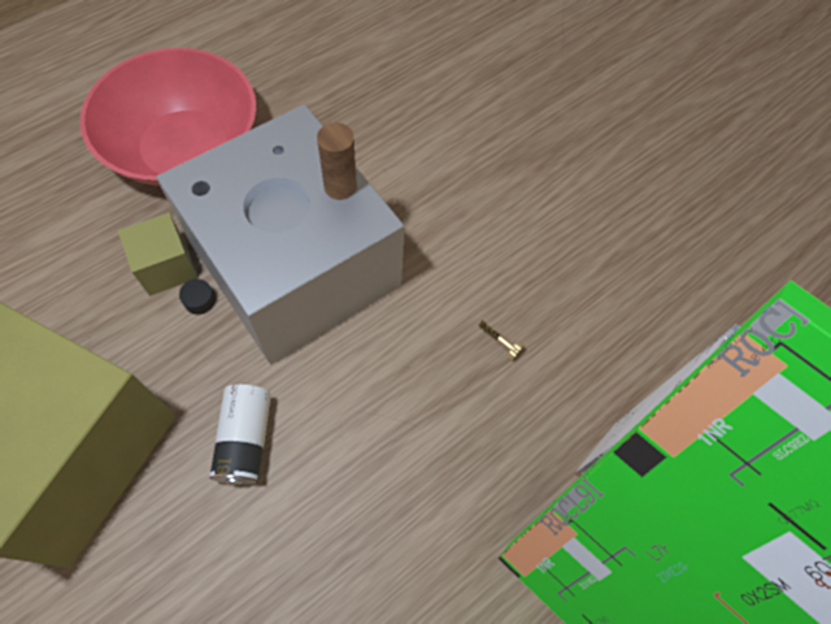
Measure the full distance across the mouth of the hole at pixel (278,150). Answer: 0.007 m
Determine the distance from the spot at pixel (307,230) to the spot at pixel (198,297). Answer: 0.094 m
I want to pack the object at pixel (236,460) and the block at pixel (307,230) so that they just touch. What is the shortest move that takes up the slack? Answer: 0.021 m
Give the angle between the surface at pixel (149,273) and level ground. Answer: 89°
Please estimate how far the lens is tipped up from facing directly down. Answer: 25°
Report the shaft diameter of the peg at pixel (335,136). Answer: 0.019 m
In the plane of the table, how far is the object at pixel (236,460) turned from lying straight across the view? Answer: 88°
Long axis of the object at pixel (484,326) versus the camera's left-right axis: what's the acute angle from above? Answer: 41°
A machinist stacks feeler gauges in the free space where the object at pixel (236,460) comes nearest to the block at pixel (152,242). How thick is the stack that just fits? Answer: 0.084 m
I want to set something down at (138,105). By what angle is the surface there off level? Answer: 47°
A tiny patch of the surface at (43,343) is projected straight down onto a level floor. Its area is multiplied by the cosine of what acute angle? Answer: 0°
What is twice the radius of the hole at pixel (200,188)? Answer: 0.010 m
